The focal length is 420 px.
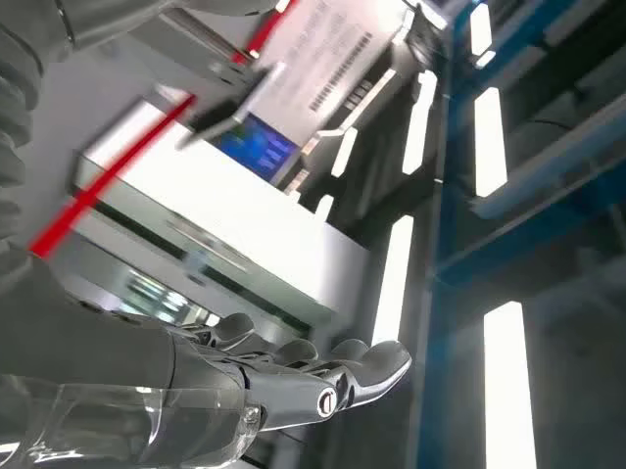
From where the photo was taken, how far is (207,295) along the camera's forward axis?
3.34m

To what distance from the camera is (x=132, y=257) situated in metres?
3.22

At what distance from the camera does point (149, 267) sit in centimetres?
324.1

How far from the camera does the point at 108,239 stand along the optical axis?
10.457 ft

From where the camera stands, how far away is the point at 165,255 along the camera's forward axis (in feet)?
10.71
